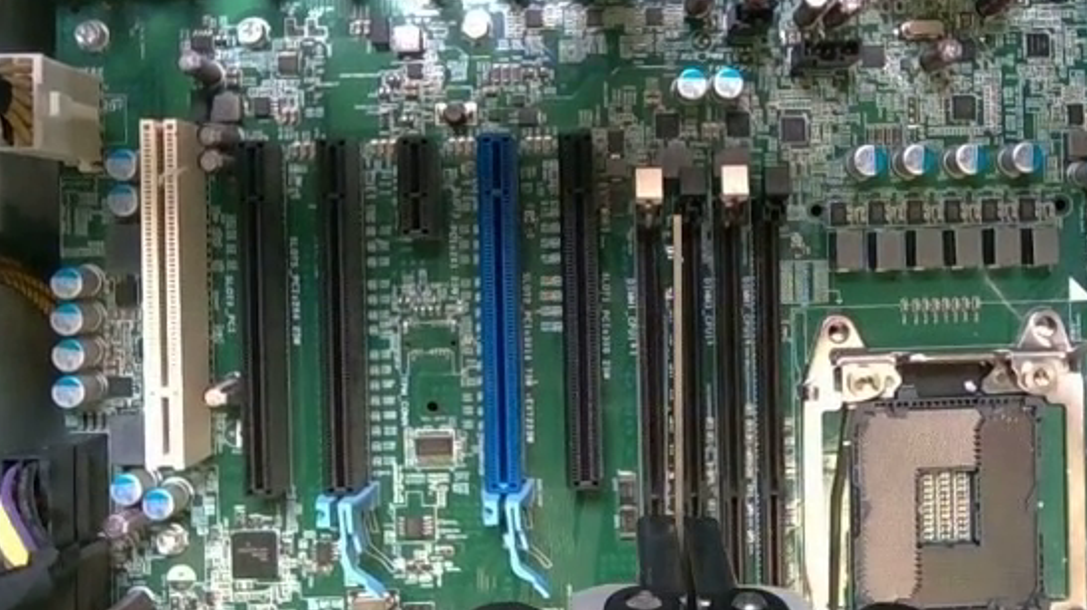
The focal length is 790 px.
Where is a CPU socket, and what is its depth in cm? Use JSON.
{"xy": [946, 487], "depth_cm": 20.7}
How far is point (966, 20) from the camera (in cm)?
20.9
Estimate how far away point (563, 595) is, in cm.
20.6
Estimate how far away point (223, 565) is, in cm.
20.4
